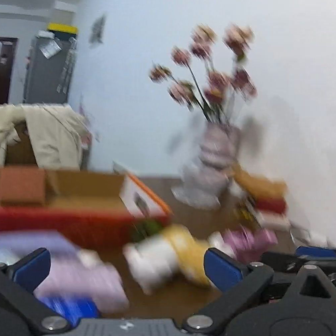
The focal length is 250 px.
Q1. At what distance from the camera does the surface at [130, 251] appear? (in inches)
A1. Somewhere near 12.4 inches.

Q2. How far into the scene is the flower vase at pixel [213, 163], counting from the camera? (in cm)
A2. 84.4 centimetres from the camera.

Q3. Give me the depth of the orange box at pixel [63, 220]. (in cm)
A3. It's 32.2 centimetres away.

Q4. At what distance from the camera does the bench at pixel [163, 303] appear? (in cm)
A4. It's roughly 27.8 centimetres from the lens.

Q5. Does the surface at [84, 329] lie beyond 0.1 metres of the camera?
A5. no

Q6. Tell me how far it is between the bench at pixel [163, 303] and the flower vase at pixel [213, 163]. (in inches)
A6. Just about 24.2 inches.

